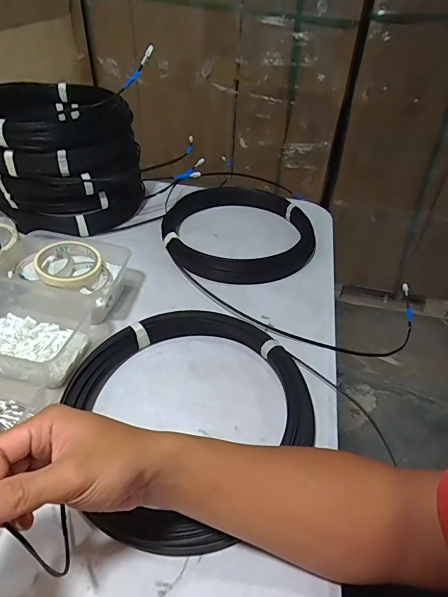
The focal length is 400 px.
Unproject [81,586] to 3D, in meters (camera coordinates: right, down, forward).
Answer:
(-0.126, 0.255, 0.351)

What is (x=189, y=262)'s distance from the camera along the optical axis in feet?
2.190

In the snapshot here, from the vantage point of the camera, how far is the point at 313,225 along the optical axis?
75.4 cm

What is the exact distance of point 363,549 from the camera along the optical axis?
314 mm

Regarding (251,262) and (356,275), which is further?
(356,275)

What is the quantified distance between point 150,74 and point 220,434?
4.078ft

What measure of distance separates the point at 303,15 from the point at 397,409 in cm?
121.9

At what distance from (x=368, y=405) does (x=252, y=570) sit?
107.6 centimetres

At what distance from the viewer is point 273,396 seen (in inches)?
19.25

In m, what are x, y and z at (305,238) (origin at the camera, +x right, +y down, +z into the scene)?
(0.150, -0.110, 0.725)

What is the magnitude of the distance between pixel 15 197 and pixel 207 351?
44.4cm

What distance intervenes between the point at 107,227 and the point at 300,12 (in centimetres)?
81.4

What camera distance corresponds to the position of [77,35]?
49.65 inches

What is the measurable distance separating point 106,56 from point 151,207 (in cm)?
79.6

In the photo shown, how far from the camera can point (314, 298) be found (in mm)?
648

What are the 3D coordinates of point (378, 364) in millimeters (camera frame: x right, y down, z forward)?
(566, 242, 1451)

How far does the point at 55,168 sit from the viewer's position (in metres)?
0.642

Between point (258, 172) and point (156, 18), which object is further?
point (258, 172)

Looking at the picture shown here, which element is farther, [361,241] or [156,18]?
[361,241]

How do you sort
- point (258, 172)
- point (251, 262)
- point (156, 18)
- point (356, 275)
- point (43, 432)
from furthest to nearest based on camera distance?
point (356, 275)
point (258, 172)
point (156, 18)
point (251, 262)
point (43, 432)

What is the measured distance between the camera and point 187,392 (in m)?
0.506

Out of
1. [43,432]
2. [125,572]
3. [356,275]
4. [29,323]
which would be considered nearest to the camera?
[43,432]

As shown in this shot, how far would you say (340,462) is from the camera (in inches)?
13.89
